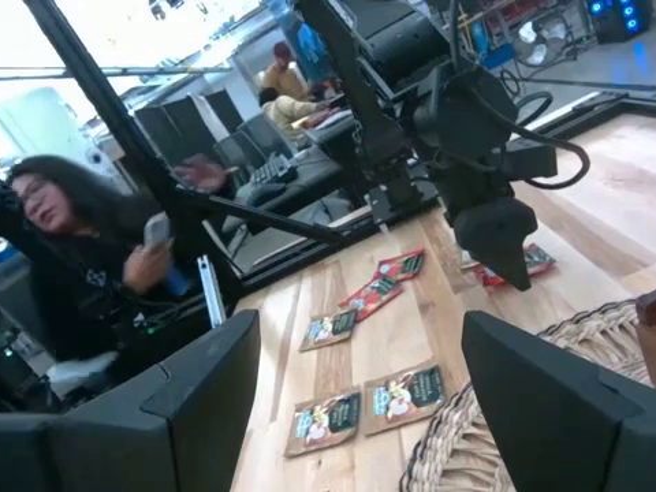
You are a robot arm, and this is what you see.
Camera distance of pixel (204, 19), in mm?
4351 mm
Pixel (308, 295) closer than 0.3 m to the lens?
no
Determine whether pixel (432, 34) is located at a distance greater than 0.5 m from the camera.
no
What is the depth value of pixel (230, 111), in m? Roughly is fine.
4.60 m
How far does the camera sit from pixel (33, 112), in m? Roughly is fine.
3.65 m
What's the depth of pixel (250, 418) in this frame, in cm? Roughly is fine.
49 cm
